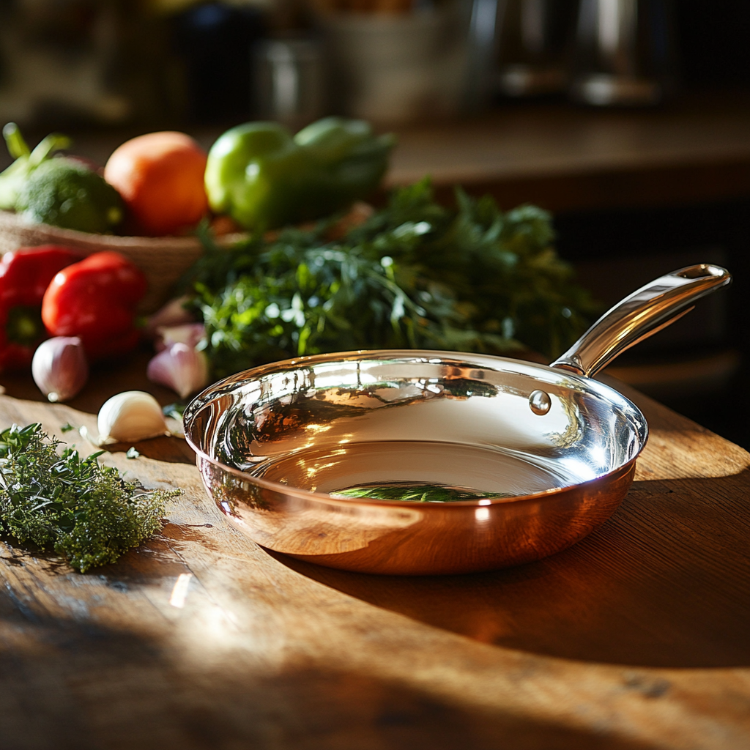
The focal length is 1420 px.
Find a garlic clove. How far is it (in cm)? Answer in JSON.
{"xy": [130, 418], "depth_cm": 78.0}
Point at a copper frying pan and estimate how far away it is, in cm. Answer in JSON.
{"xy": [432, 447], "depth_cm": 74.0}
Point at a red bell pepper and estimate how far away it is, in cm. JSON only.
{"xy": [96, 304], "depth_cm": 87.8}
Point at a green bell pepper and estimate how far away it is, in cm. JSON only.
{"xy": [294, 171], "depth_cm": 100.5}
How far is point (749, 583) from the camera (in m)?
0.652
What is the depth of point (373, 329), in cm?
88.8
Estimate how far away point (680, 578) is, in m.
0.655
